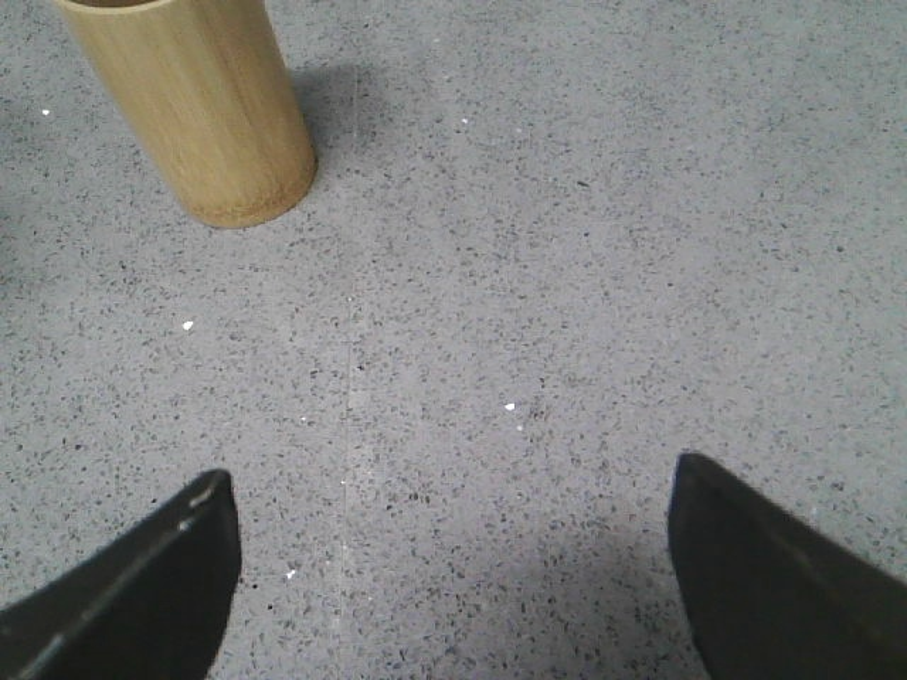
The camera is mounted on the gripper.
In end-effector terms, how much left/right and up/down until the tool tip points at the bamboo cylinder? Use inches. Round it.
Left by 4 inches, then up by 3 inches.
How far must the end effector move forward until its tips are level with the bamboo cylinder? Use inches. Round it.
About 8 inches.
